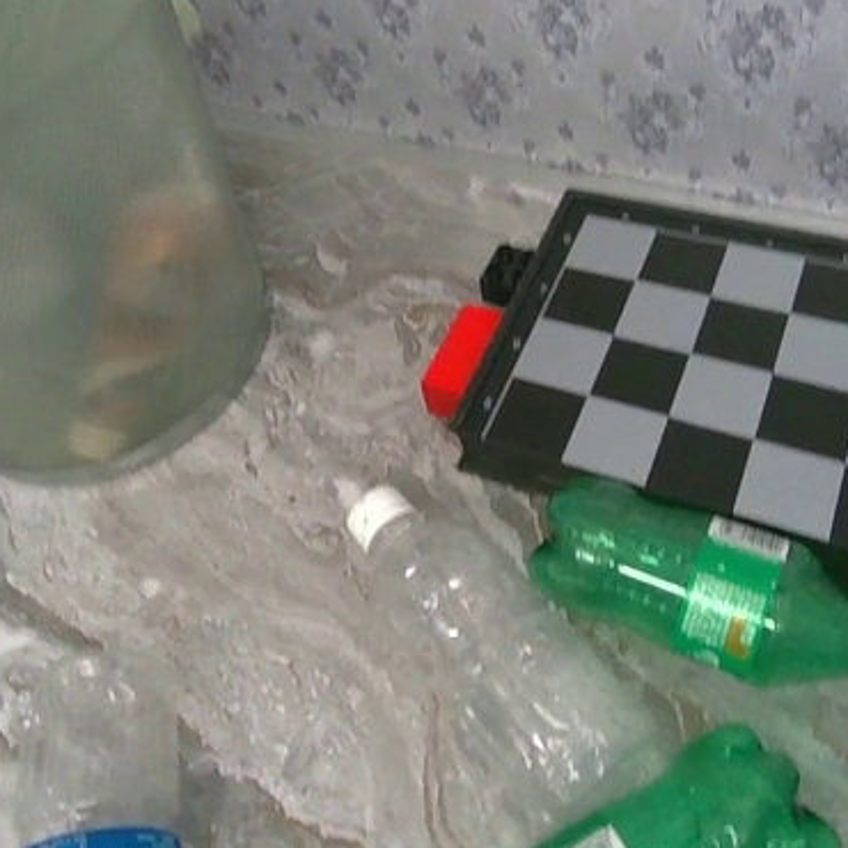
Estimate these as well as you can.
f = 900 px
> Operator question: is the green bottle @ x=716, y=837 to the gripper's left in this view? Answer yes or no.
no
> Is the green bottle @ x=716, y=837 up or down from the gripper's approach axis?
down
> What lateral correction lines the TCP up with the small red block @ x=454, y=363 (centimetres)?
2.1 cm to the right
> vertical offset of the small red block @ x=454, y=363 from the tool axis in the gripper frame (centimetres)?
13.2 cm down
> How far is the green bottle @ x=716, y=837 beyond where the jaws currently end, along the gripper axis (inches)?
~5.3 in
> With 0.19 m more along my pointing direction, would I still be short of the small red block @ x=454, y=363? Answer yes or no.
yes
